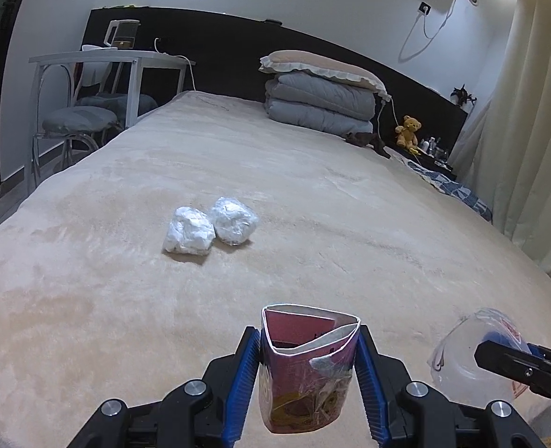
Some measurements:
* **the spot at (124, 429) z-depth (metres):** 0.055
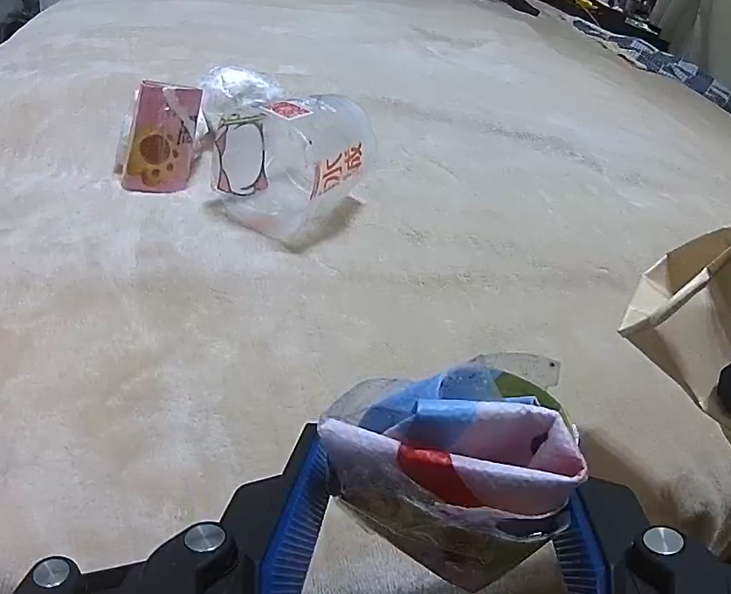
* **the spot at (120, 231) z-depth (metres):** 0.256
